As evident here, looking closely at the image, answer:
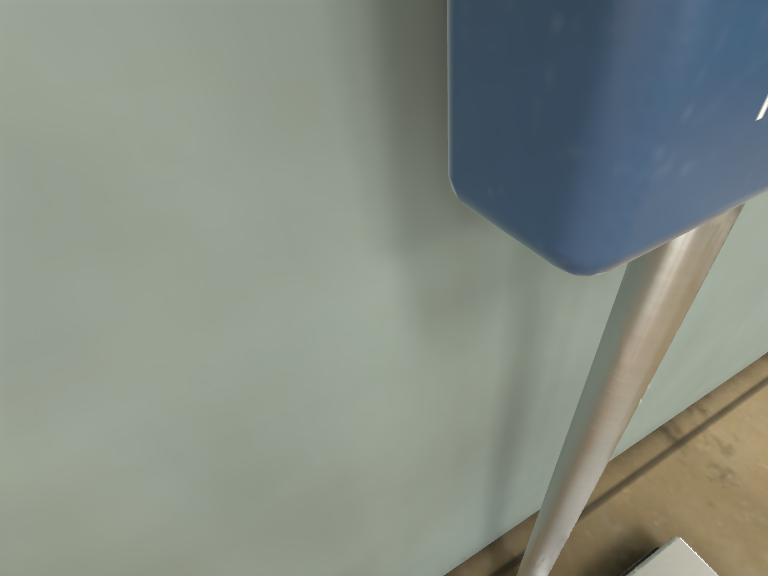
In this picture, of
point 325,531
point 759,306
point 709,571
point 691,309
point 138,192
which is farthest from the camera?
point 759,306

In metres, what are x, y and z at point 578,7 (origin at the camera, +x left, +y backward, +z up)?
(-0.034, -0.074, 0.049)

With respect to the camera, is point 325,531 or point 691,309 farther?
point 691,309

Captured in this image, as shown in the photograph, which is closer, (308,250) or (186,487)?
(308,250)

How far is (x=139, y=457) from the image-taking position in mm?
218

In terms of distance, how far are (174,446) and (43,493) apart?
2.29 inches

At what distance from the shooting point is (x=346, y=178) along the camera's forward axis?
184mm

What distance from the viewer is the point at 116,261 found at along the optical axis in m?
0.158

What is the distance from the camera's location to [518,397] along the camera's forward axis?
0.404 meters

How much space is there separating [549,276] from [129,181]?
267mm

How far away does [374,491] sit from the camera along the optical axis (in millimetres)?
370

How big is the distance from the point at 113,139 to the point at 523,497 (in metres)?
0.664

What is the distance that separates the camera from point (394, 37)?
0.160 metres

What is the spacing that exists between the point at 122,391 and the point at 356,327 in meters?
0.117

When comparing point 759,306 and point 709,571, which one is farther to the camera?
point 759,306

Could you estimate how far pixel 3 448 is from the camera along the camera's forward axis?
0.179 meters

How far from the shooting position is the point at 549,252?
10.6 centimetres

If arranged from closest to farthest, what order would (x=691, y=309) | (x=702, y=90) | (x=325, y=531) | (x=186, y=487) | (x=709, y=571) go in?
(x=702, y=90)
(x=186, y=487)
(x=325, y=531)
(x=691, y=309)
(x=709, y=571)

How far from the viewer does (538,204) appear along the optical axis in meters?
0.102

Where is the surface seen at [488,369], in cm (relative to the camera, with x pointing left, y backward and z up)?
(-8.6, -34.3, -6.7)

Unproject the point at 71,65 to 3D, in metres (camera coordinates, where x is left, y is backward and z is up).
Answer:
(0.090, -0.121, 0.064)

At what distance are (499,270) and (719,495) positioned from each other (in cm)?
72.9

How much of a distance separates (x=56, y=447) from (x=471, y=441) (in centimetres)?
33.0
